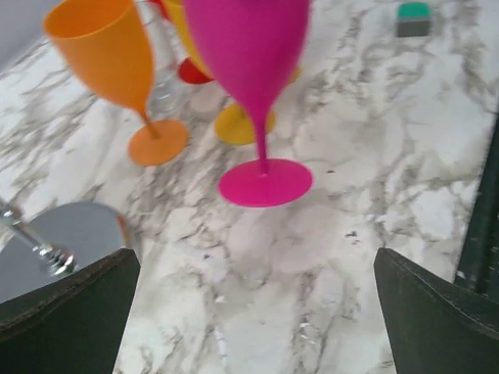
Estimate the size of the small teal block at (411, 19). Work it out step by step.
Physical span ~ 4.2 cm
Opposite edges: (397, 19), (431, 19)
Apparent span = 431 - 397 = 34 px
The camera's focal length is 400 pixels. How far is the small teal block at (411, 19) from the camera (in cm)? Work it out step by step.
Depth = focal length * physical span / apparent span = 400 * 4.2 / 34 = 49.4 cm
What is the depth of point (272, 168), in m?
0.320
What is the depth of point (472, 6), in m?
0.551
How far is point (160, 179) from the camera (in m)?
0.448
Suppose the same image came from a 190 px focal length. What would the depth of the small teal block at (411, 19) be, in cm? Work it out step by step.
Depth = focal length * physical span / apparent span = 190 * 4.2 / 34 = 23.5 cm
